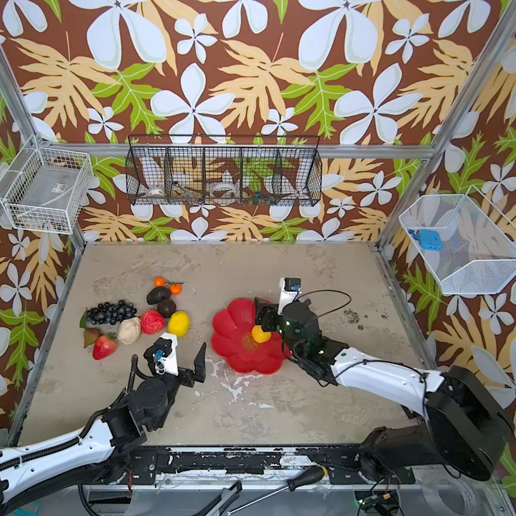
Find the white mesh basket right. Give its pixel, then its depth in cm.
(480, 253), 79.3 cm
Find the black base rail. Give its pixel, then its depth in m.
(339, 464), 0.757 m
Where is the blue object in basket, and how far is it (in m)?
(428, 239), 0.874 m
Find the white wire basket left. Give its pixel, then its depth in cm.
(46, 189), 86.9 cm
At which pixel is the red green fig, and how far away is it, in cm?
(91, 334), 93.5 cm
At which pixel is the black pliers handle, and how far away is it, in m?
(232, 492), 0.720 m
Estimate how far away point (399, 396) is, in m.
0.510
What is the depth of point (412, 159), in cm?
99.2
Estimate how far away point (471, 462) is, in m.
0.432
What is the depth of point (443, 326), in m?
0.932
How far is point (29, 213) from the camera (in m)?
0.775
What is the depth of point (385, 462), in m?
0.627
